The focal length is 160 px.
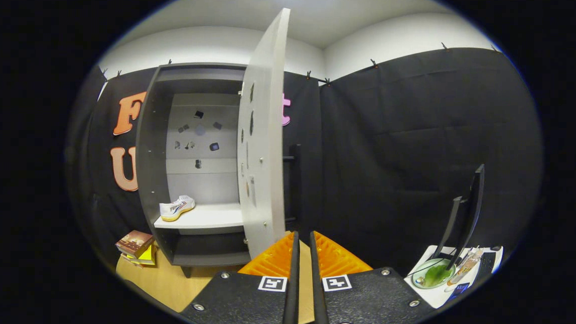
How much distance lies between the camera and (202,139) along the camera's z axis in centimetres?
69.6

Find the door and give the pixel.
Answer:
[263,143]

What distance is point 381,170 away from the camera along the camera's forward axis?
2.793ft

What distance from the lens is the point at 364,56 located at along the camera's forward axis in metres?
0.975

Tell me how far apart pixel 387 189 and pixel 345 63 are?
1231 millimetres

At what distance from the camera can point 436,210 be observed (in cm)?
55.4

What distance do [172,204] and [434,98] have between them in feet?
4.173

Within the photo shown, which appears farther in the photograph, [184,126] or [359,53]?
[359,53]

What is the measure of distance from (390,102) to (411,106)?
135 mm

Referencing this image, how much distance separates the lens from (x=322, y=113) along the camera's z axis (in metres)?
1.171

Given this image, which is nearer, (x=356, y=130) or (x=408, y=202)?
(x=408, y=202)

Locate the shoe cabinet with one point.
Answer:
[152, 143]

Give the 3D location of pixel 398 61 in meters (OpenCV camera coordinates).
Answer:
(0.648, -0.723, 0.656)

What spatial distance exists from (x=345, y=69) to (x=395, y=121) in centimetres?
77.3

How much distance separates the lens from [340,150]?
3.664ft

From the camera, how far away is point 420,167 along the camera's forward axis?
650 mm

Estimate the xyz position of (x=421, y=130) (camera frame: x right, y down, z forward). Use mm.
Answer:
(681, -196, 635)

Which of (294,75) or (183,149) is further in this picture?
(294,75)

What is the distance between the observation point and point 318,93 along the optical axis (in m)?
1.184
